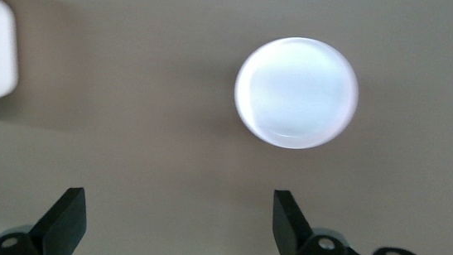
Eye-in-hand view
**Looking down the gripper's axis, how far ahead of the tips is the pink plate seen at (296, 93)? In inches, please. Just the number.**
14.3

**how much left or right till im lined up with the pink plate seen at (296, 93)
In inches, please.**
right 6.5

